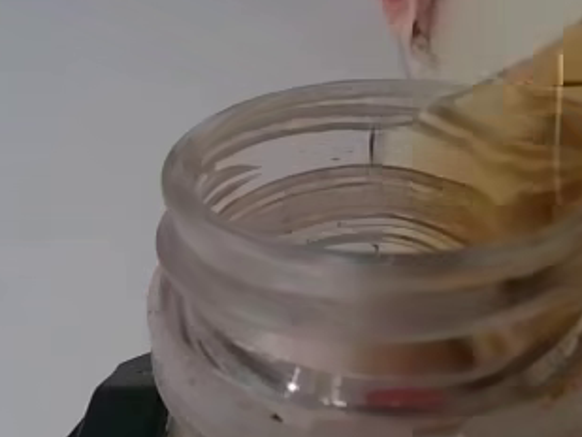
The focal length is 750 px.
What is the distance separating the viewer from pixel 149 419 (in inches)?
2.74

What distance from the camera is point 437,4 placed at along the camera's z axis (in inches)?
28.09

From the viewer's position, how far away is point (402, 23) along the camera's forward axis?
2.445 ft

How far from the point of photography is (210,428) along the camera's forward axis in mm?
67
